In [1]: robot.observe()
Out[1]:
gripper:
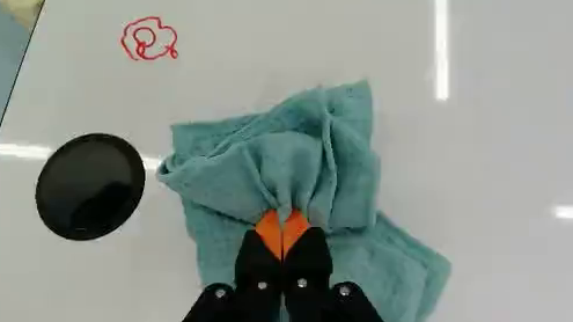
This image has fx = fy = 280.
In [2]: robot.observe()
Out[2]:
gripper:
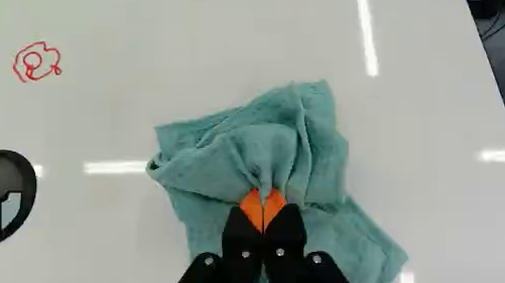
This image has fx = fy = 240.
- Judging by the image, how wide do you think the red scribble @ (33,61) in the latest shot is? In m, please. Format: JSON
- {"estimate_m": 0.05}
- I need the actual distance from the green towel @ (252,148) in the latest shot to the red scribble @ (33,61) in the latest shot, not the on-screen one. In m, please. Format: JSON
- {"estimate_m": 0.28}
